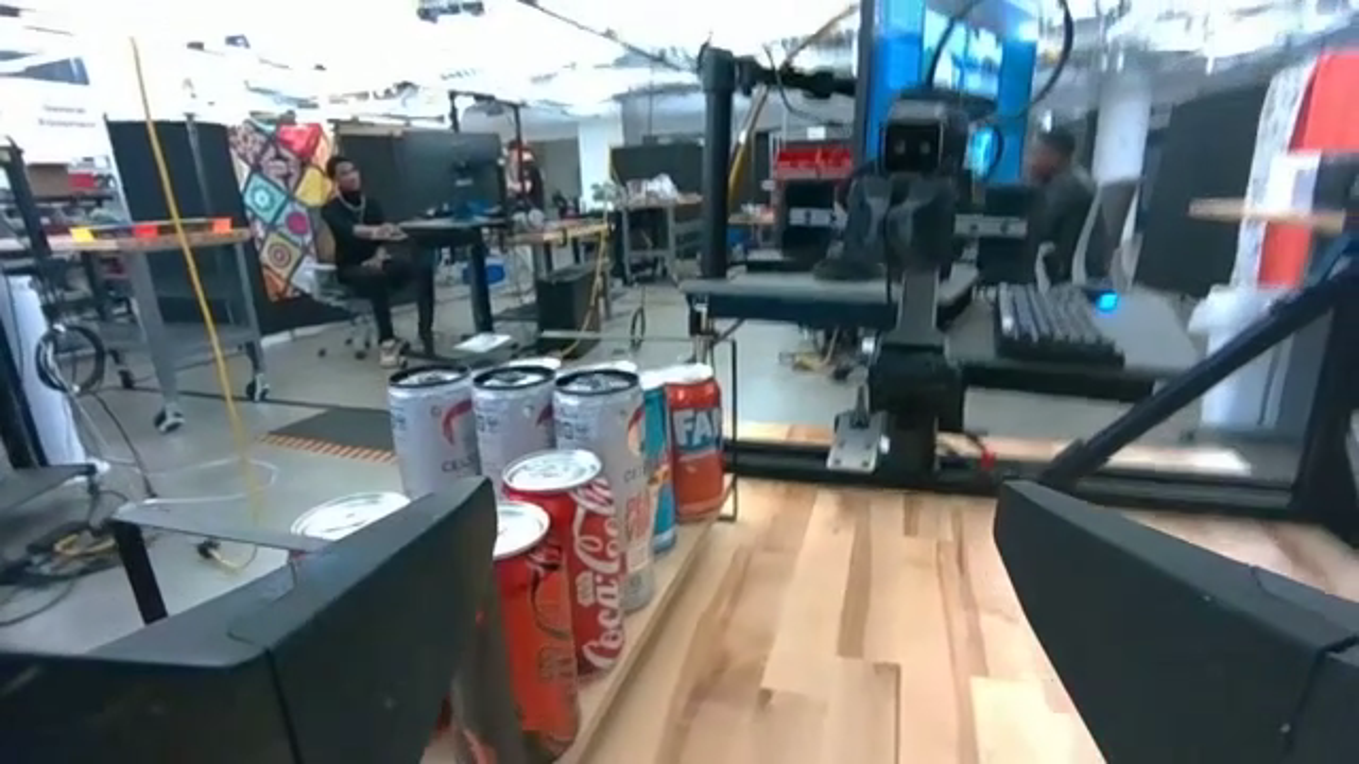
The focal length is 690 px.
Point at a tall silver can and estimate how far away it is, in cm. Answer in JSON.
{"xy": [597, 402], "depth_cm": 41.3}
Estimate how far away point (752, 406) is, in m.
3.586
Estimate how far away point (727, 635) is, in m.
0.503
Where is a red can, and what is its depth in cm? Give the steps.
Pixel: (555, 478)
Endpoints: (542, 452), (621, 646)
Apparent size = √((621 - 542)² + (646 - 452)²) = 209 px
Actual size ≈ 12.3 cm
Depth = focal length · actual size / apparent size = 690 · 12.3 / 209 = 40.6 cm
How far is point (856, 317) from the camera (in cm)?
107.1
